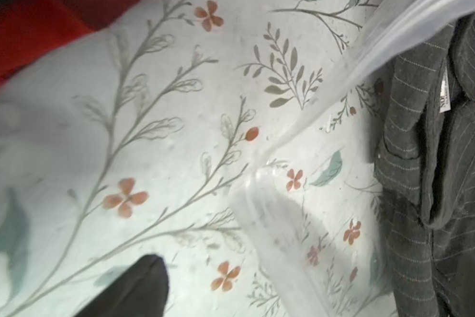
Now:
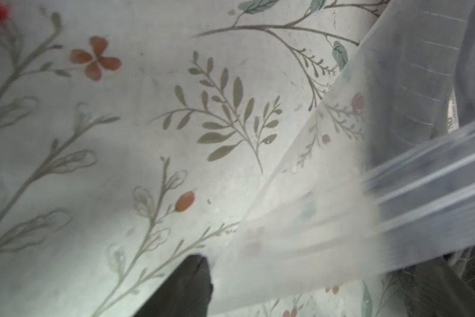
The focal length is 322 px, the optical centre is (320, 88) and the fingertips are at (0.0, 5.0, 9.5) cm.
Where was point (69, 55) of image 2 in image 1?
[194, 10]
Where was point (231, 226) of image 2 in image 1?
[280, 162]
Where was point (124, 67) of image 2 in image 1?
[225, 25]
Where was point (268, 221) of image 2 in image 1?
[306, 167]
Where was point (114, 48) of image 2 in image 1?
[220, 11]
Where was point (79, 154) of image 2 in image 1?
[192, 81]
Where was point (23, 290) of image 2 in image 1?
[151, 169]
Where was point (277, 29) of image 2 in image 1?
[324, 16]
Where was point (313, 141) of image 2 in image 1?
[343, 110]
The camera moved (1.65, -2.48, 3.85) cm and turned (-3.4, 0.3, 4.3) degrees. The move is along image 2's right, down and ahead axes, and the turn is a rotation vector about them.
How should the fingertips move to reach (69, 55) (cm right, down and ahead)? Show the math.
Match in image 1: (194, 10)
Lens distortion: small
Corrected for the turn = (194, 10) rotated by (3.4, -0.3, -4.3) degrees = (184, -1)
Parallax in x = 184 - 69 = 115 px
Pixels from centre = 184 - 320 = -136 px
Depth = (focal length · move right - pixels from centre · move ahead) / parallax = (322 · 1.65 - (-136) · 3.85) / 115 = (531.3 - (-523.6)) / 115 = 1054.9 / 115 = 9.2 cm
Right of the camera = (x - centre x) · depth / focal length = (69 - 320) · 9.2 / 322 = -7.2 cm
Down from the camera = (y - centre y) · depth / focal length = (55 - 88) · 9.2 / 322 = -0.9 cm
Offset = (right, down, depth) - fingertips = (-7.2, -0.9, 9.2) - (0.0, 5.0, 9.5) = (-7.2, -5.9, -0.3) cm
If I closed now, would that point be between the fingertips? no
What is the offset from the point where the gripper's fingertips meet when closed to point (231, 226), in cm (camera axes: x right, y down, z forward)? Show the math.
Match in image 1: (280, 162)
Lens distortion: small
Corrected for the turn = (280, 162) rotated by (3.4, -0.3, -4.3) degrees = (284, 145)
Parallax in y = 145 - 226 = -81 px
Pixels from centre = 145 - 88 = 57 px
Depth = (focal length · move down - pixels from centre · move ahead) / parallax = (322 · (-2.48) - 57 · 3.85) / (-81) = (-798.56 - 219.45) / (-81) = -1018.01 / (-81) = 12.6 cm
Right of the camera ≈ -3.5 cm
Down from the camera ≈ 5.0 cm
Offset = (right, down, depth) - fingertips = (-3.5, 5.0, 12.6) - (0.0, 5.0, 9.5) = (-3.5, 0.0, 3.1) cm
If I closed now, would that point be between the fingertips? no
